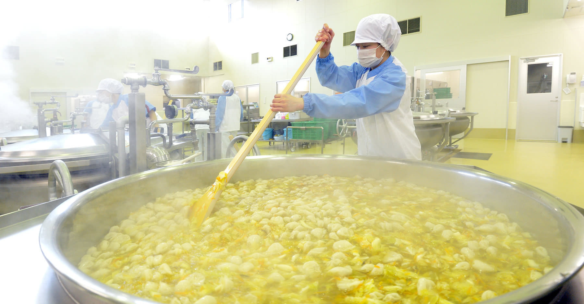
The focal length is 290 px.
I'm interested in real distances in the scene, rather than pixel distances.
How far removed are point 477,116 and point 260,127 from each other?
7.80 metres

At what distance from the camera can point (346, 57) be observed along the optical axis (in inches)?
348

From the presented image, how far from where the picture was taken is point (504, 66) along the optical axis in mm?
6809

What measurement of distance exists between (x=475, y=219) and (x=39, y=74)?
250cm

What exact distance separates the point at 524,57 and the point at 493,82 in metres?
0.75

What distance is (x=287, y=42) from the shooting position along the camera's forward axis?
10102 millimetres

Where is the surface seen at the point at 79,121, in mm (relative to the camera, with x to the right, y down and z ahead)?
(-4374, -620, 5984)

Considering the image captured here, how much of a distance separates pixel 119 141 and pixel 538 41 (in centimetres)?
838

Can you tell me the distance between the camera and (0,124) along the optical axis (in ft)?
11.9

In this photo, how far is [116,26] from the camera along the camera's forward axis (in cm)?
171

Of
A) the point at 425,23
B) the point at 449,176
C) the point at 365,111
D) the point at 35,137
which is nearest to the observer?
the point at 449,176

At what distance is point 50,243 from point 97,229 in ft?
1.27

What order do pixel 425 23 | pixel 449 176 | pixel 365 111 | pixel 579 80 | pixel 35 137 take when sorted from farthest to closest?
pixel 425 23
pixel 579 80
pixel 35 137
pixel 365 111
pixel 449 176

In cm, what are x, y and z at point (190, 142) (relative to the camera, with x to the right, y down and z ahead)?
(-86, -8, 248)

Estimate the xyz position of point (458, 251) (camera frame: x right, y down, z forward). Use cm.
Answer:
(45, 27, 78)

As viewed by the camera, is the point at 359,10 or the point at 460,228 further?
the point at 359,10

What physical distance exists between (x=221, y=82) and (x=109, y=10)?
1101 centimetres

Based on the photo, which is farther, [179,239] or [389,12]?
[389,12]

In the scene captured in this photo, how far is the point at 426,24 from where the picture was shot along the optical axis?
7547mm

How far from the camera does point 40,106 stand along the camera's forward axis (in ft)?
9.89

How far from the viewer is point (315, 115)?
1.36m

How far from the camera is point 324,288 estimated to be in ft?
2.08
